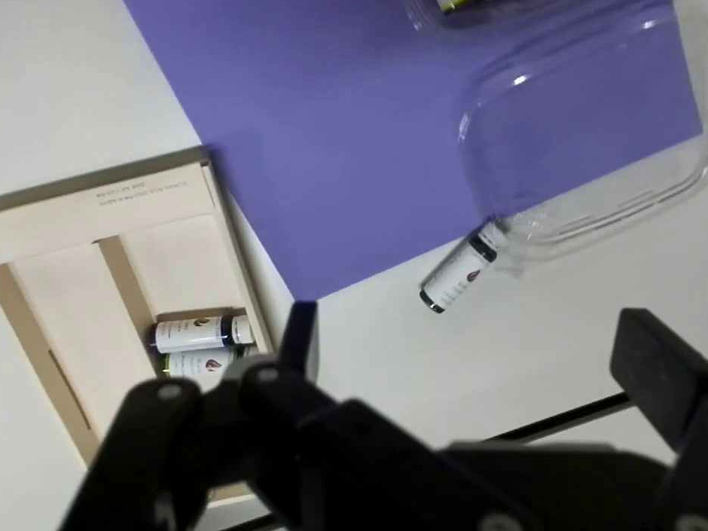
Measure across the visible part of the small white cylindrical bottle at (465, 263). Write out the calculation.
Actual span ~ 7.9 cm
Edge pixels: (425, 304), (500, 230)
Span in the image = sqrt((500 - 425)**2 + (304 - 230)**2) = 105 px
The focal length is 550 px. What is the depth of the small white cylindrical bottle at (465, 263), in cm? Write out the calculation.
Distance from the camera = focal length * actual span / span in the image = 550 * 7.9 / 105 = 41.4 cm
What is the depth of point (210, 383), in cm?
44.0
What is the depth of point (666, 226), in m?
0.428
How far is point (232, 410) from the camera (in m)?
0.113
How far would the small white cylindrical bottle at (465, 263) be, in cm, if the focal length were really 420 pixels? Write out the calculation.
Distance from the camera = focal length * actual span / span in the image = 420 * 7.9 / 105 = 31.6 cm
